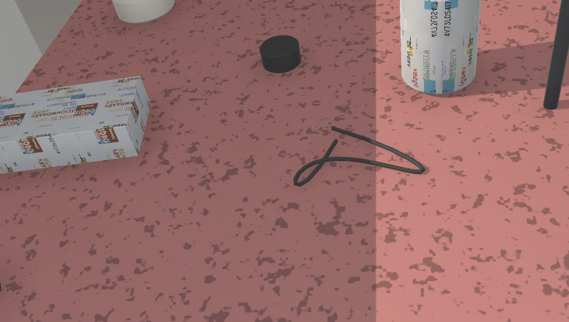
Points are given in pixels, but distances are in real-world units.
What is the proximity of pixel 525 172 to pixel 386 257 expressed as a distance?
143 mm

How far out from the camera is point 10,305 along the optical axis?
1.551 feet

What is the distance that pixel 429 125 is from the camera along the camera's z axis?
1.812ft

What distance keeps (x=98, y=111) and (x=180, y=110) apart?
0.09 meters

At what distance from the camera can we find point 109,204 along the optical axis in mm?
541

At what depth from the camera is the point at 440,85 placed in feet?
1.87

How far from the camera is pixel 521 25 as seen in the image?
2.131 feet

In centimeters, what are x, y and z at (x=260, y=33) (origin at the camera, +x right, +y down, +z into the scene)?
(-2.9, -15.4, 72.2)

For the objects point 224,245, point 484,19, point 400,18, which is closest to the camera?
point 224,245

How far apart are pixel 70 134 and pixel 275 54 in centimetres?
22.6

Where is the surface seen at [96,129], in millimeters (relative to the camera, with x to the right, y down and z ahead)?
(-178, -29, 562)

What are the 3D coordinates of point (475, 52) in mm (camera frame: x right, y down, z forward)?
(180, -102, 563)

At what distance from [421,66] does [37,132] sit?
37.1cm

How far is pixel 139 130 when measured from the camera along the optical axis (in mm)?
597

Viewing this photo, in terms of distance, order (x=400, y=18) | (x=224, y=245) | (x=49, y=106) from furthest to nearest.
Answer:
(x=49, y=106) > (x=400, y=18) > (x=224, y=245)

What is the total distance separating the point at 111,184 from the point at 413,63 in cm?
30.8

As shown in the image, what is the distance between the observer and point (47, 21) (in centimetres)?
221.9

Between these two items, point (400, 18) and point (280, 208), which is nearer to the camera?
point (280, 208)

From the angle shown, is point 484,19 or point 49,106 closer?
point 49,106

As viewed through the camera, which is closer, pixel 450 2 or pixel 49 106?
pixel 450 2

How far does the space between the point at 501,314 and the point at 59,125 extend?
42.7 cm

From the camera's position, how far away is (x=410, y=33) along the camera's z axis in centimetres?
54.8

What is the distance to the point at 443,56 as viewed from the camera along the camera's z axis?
54.6cm
